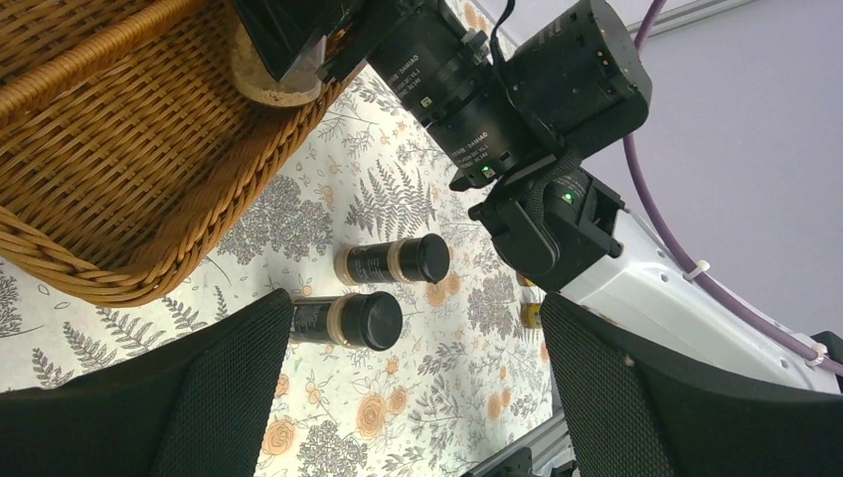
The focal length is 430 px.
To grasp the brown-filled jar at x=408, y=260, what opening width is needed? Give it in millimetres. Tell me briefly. My estimate is 34 mm.
